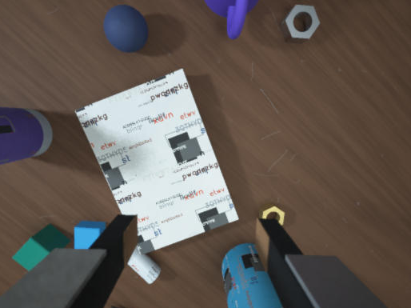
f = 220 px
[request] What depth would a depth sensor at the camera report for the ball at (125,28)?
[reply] 0.195 m
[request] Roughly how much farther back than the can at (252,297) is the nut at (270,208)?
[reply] 0.061 m
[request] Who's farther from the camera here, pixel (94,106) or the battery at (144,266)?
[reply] The battery at (144,266)
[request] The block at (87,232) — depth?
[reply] 0.252 m
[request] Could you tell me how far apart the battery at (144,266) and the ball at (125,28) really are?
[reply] 0.259 m
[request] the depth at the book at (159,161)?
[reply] 0.237 m
